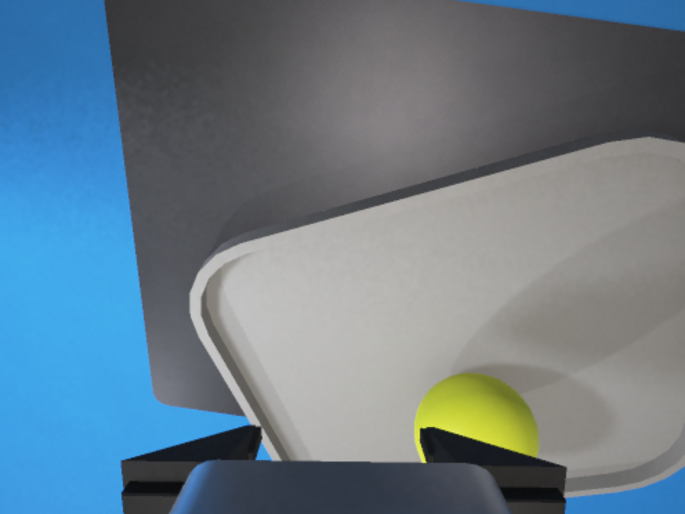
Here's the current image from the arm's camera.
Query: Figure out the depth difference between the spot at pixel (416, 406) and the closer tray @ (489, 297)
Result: roughly 1.9 inches
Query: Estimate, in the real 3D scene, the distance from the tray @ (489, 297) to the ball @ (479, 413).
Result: roughly 2.6 inches
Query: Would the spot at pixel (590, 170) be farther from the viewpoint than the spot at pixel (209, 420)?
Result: no
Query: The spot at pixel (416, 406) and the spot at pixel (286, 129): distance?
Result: roughly 8.1 inches
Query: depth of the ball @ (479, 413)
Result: roughly 9.9 inches
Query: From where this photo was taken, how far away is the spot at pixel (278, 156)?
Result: roughly 9.5 inches
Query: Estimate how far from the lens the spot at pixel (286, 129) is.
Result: roughly 9.2 inches
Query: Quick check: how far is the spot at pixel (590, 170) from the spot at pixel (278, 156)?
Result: roughly 6.1 inches
